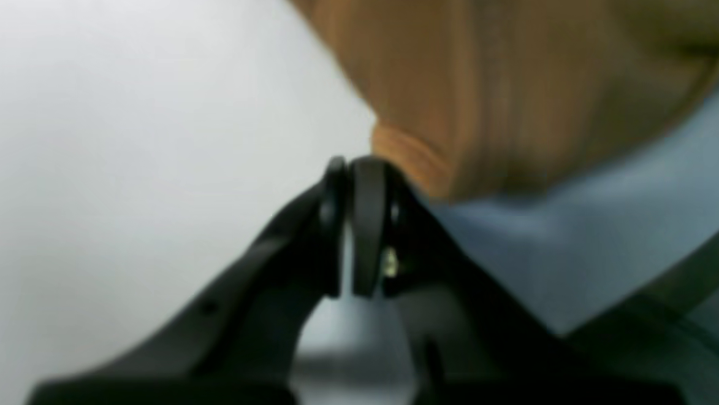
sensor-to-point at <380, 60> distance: 11 centimeters
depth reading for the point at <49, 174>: 12 centimeters
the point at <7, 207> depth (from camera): 12 centimeters
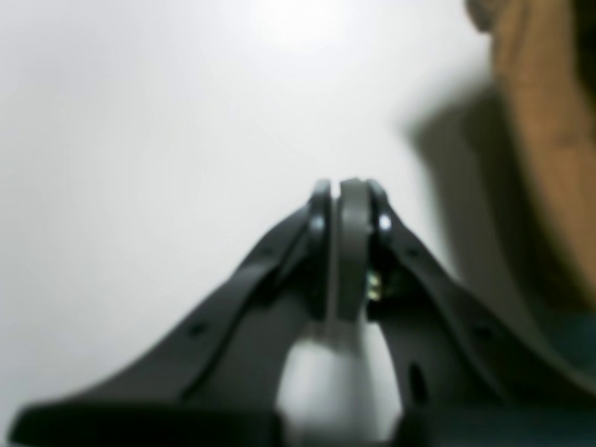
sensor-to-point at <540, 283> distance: 13 centimeters
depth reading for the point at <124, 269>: 13 centimeters
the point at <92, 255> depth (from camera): 13 centimeters
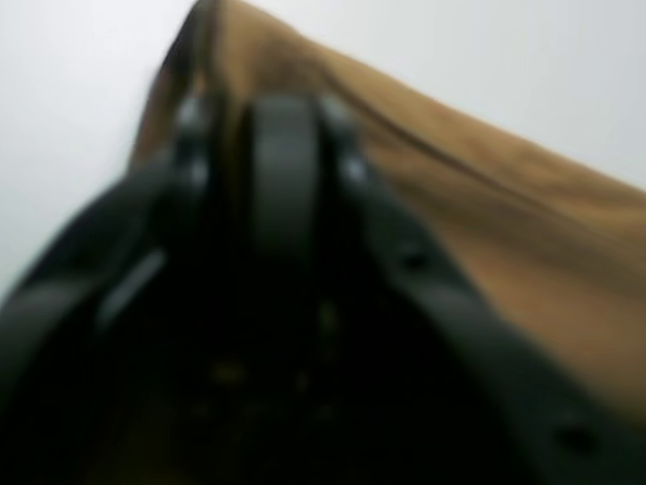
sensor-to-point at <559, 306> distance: 18 centimeters
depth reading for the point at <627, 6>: 24 centimeters
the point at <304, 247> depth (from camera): 10 centimeters
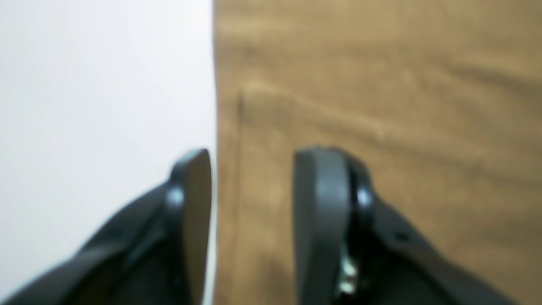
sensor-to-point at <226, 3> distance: 19 centimeters
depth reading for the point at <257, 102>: 19 centimeters
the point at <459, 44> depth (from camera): 18 centimeters
